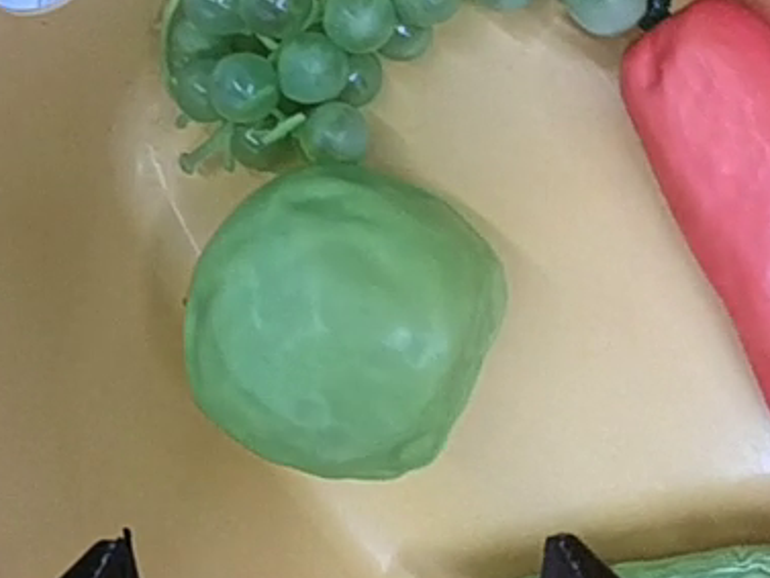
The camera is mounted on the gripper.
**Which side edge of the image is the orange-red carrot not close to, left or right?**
left

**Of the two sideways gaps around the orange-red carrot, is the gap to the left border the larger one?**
yes

